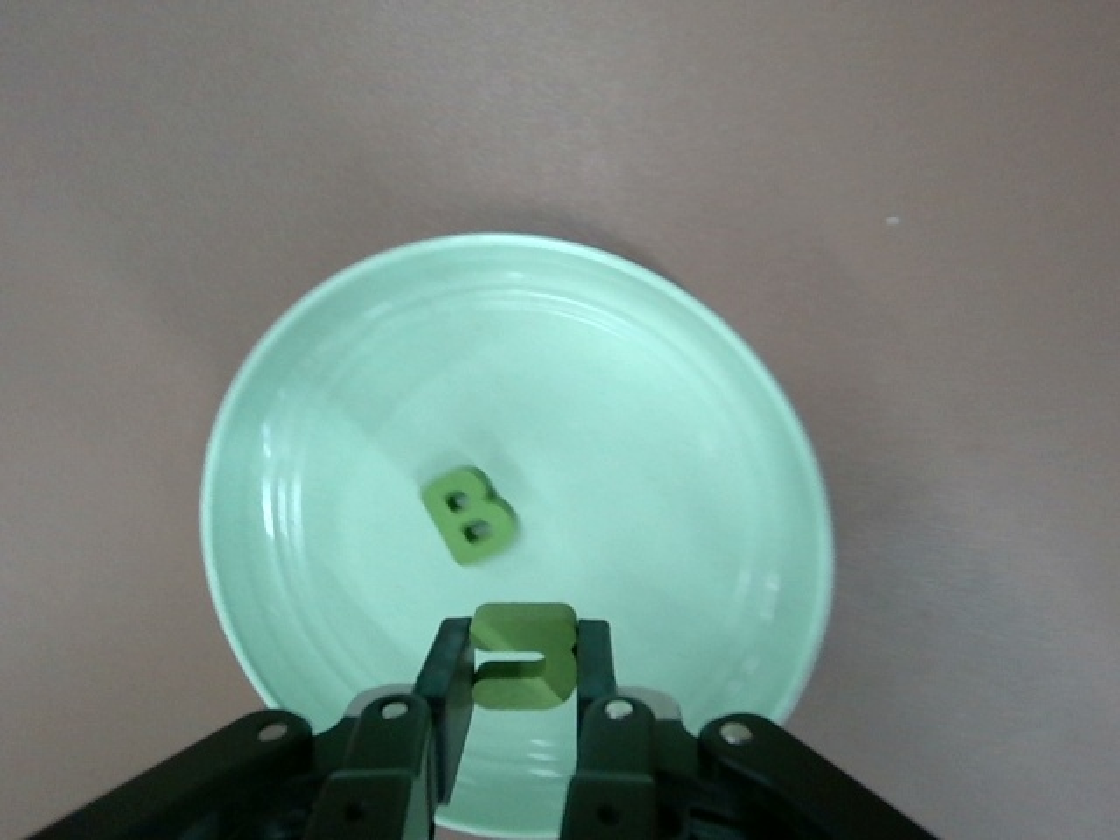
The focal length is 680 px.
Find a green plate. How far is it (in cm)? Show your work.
Position in the image: (538, 363)
Edge pixels: (203, 482), (821, 482)
Span in pixels = 821 - 203 = 618 px
Actual span ≈ 19.1 cm
Depth = focal length · actual span / span in pixels = 680 · 19.1 / 618 = 21.0 cm
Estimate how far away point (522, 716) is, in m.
0.244
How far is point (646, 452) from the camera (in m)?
0.222
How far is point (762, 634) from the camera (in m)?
0.218
